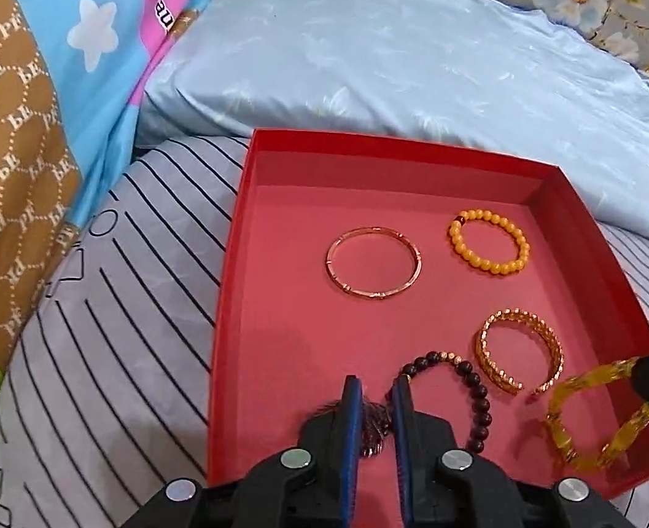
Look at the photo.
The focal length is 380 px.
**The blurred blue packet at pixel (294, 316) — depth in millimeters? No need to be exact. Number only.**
No blurred blue packet visible

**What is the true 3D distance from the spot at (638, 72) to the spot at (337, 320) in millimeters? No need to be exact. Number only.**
1201

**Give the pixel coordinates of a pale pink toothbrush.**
No pale pink toothbrush visible

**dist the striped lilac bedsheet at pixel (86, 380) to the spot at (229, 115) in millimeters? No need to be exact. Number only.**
236

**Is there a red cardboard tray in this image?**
Yes

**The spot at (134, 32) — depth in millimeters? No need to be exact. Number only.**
266

